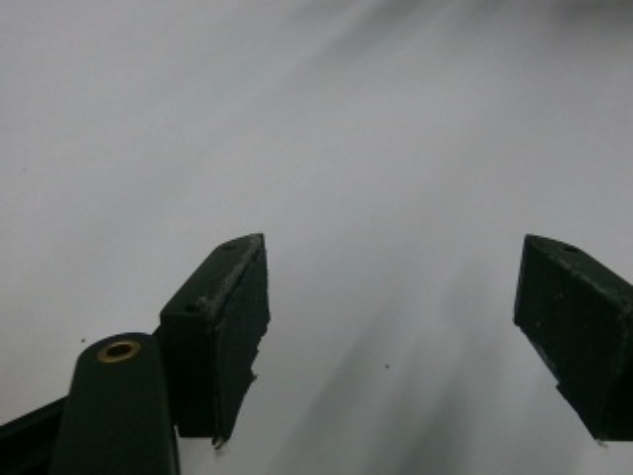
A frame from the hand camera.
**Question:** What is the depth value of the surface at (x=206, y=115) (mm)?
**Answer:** Somewhere near 220 mm.

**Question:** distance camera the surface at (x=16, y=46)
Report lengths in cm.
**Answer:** It's 28.1 cm away.

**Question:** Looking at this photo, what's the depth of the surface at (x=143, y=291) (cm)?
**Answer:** About 16.1 cm.

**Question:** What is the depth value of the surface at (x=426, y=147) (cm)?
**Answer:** Estimated at 19.1 cm.

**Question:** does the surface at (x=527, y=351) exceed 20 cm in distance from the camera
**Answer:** no

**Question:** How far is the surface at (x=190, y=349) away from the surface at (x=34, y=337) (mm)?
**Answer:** Around 116 mm, point to point.

